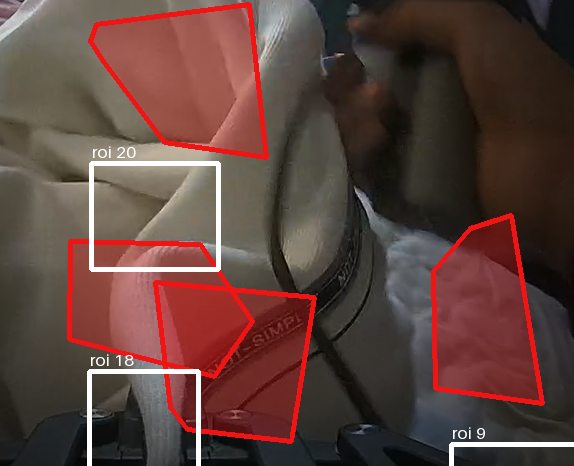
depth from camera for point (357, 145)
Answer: approximately 23 cm
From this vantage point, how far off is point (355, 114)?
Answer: approximately 23 cm
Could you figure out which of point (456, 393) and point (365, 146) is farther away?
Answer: point (456, 393)
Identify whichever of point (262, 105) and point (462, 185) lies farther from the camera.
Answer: point (462, 185)
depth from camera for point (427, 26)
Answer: approximately 24 cm
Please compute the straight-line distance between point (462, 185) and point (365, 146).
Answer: approximately 4 cm
